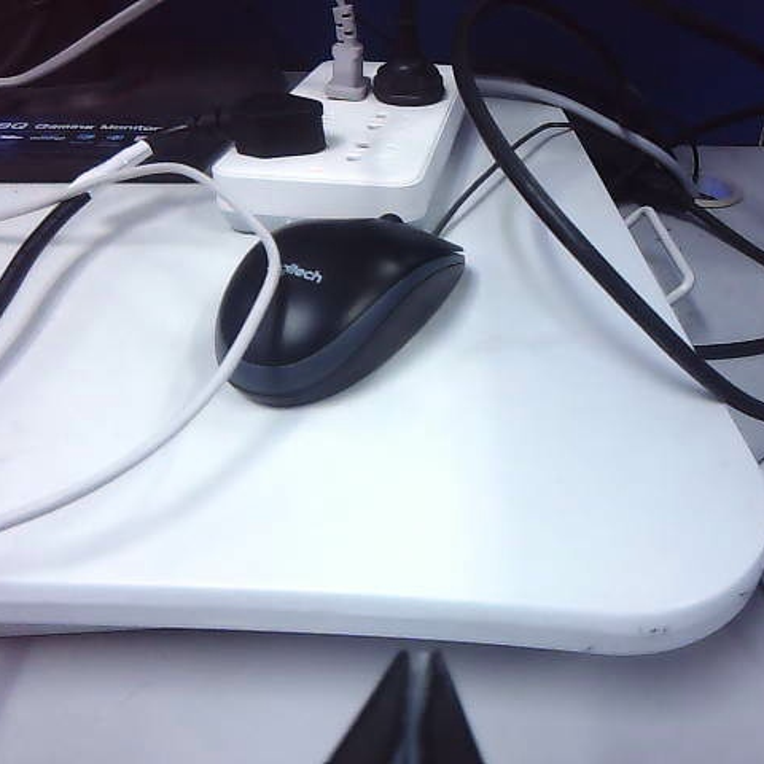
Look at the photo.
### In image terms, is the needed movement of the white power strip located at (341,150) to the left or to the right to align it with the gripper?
right

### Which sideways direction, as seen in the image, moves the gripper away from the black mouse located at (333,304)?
right

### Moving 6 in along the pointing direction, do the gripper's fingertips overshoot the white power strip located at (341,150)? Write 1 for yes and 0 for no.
0

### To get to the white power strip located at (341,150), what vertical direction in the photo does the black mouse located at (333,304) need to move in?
up

